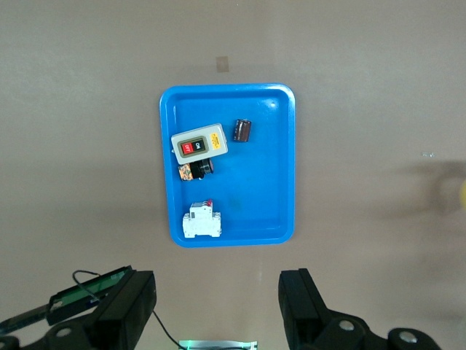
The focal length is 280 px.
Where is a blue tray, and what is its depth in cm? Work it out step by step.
Pixel: (250, 187)
Endpoints: (226, 84), (231, 245)
Size in the image = √((231 − 226)² + (245 − 84)²) = 161 px
Real size ≈ 33.0 cm
Depth = focal length × real size ÷ size in the image = 280 × 33.0 ÷ 161 = 57.4 cm
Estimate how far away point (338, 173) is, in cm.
61.2
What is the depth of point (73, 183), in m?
0.602
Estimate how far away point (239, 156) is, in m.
0.597
